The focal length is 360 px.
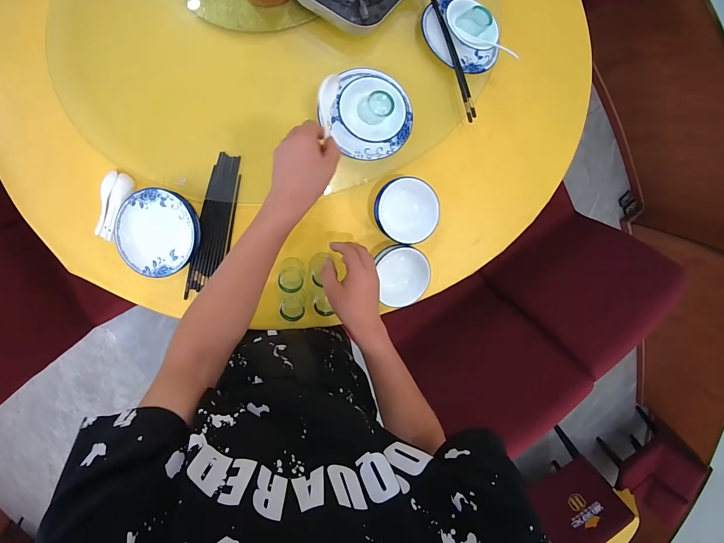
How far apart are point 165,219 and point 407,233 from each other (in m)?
0.424

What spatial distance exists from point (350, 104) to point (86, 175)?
0.528 metres

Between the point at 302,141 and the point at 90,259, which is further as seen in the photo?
the point at 90,259

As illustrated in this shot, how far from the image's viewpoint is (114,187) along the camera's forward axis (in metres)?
0.536

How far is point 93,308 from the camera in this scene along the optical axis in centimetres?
78.7

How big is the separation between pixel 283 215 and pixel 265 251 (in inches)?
1.88

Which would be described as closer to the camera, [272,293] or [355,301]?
[355,301]

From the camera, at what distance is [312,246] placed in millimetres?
644

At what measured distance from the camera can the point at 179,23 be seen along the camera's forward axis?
19.53 inches

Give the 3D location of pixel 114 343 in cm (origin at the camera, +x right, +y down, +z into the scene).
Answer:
(-118.0, 35.2, 140.3)

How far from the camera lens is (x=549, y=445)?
2.012 m

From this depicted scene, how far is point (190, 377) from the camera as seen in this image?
333mm

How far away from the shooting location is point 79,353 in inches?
52.48

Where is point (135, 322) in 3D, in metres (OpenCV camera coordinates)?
(-1.032, 0.233, 1.400)

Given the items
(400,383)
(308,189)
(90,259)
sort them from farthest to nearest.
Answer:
(90,259) > (400,383) > (308,189)

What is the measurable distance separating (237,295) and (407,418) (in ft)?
0.929

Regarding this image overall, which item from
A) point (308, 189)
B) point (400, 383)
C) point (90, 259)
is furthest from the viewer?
point (90, 259)

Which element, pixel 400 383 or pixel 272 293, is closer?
pixel 400 383

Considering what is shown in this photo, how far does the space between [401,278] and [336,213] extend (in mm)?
164

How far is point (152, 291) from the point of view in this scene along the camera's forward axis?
0.614m

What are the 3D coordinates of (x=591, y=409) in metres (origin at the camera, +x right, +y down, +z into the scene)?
(1.638, 0.908, 1.980)

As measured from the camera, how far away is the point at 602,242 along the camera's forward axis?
0.916m

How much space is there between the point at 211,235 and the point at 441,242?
429mm
